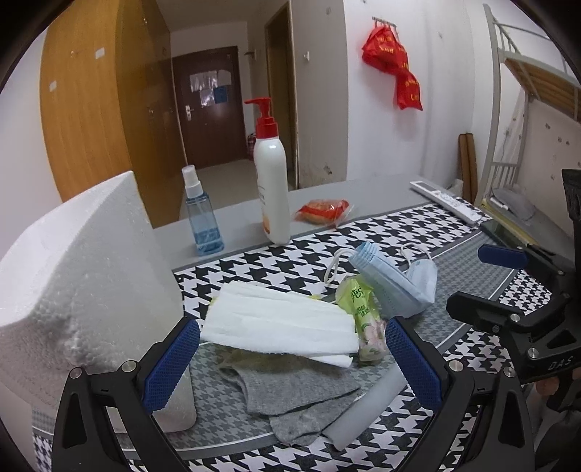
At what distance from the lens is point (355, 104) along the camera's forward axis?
1077mm

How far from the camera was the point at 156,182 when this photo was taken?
1.40 meters

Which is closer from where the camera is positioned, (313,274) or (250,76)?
(313,274)

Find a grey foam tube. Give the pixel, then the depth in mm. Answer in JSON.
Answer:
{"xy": [367, 410], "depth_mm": 134}

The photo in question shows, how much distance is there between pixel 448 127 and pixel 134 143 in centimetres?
238.5

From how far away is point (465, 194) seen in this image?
170.3 centimetres

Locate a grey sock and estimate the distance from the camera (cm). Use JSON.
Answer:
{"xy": [291, 396], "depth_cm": 14.3}

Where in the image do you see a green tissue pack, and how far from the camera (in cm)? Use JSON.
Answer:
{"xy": [363, 320], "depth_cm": 17.5}

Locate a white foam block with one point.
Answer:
(73, 291)

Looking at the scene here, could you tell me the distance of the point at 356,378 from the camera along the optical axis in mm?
166

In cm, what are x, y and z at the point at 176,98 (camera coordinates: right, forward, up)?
(-178.3, 249.6, 236.8)

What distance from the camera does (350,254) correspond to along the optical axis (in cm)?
29.6

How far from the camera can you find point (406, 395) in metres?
0.14

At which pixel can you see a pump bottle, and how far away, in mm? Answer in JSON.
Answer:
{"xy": [272, 182], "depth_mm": 260}

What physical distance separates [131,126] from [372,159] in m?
1.56

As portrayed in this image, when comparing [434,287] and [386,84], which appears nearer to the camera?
[434,287]

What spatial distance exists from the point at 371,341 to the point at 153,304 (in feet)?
0.59

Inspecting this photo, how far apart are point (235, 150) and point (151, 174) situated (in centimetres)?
237.5

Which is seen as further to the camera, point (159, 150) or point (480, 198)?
point (159, 150)

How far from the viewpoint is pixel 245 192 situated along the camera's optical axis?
2.37 metres

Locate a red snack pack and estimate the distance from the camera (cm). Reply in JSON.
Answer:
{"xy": [323, 211], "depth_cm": 34.7}

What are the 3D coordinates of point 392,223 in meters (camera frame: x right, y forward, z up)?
(0.170, 0.351, 0.049)

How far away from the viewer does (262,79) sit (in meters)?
2.23
